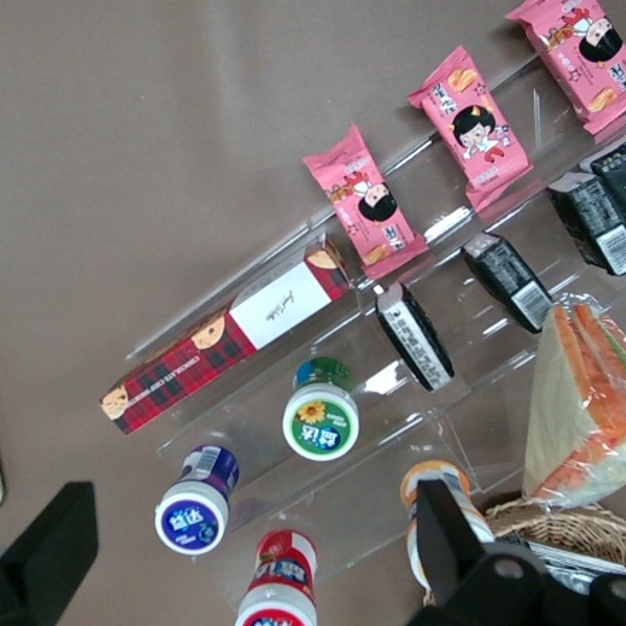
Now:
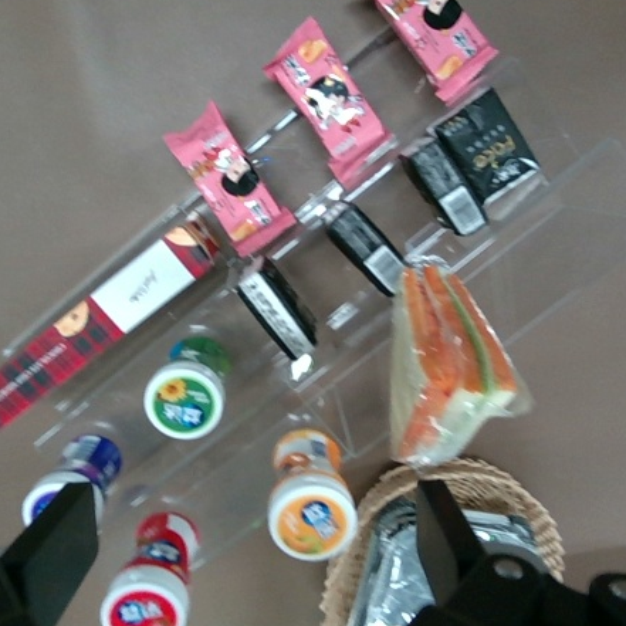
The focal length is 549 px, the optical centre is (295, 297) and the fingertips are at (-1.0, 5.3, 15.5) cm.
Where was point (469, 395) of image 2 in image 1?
out of view
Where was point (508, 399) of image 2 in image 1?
out of view
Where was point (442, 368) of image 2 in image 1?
[612, 415]
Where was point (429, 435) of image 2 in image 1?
[577, 479]
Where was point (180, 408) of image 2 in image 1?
[318, 430]
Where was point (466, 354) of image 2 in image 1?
out of view
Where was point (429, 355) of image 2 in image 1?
[596, 401]
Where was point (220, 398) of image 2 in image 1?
[357, 422]
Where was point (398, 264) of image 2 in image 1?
[545, 301]
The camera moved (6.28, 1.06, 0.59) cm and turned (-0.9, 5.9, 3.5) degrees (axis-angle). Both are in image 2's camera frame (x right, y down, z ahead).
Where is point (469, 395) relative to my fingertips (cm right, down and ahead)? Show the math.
Match in image 1: out of view, so can't triangulate
Depth by eye ≈ 30.4 cm
Right of the camera = (x - centre x) × depth / focal length = (469 - 295) × 30.4 / 549 = 9.6 cm
Down from the camera = (y - centre y) × depth / focal length = (395 - 297) × 30.4 / 549 = 5.4 cm
From the fingertips = (right, down, depth) - fingertips = (9.6, 5.4, 30.4) - (-1.0, 5.3, 15.5) = (10.6, 0.1, 14.9) cm
Between the fingers? no
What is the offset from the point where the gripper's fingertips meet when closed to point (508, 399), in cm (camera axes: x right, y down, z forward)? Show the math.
Match in image 1: out of view, so can't triangulate
Depth by eye ≈ 29.5 cm
Right of the camera = (x - centre x) × depth / focal length = (508 - 295) × 29.5 / 549 = 11.4 cm
Down from the camera = (y - centre y) × depth / focal length = (399 - 297) × 29.5 / 549 = 5.5 cm
From the fingertips = (right, down, depth) - fingertips = (11.4, 5.5, 29.5) - (-1.0, 5.3, 15.5) = (12.4, 0.2, 14.0) cm
Between the fingers? no
